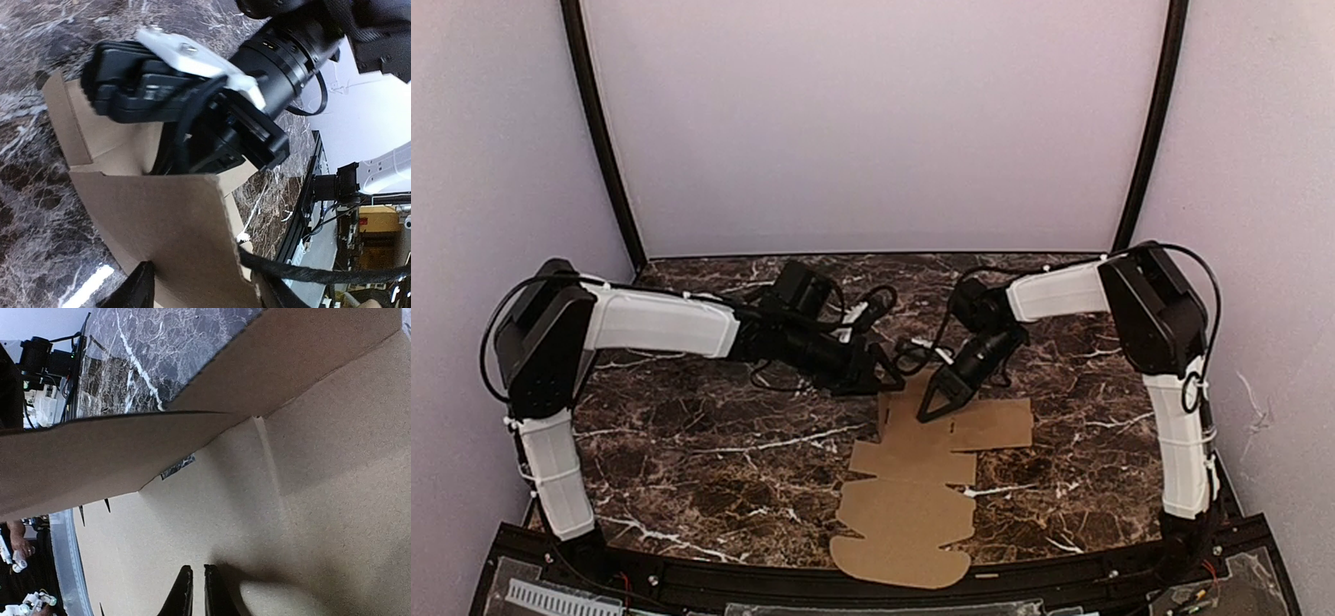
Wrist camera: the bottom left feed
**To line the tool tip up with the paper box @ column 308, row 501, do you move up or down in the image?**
up

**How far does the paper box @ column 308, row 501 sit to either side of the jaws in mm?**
37 millimeters to the right

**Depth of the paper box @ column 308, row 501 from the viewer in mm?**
69 millimeters

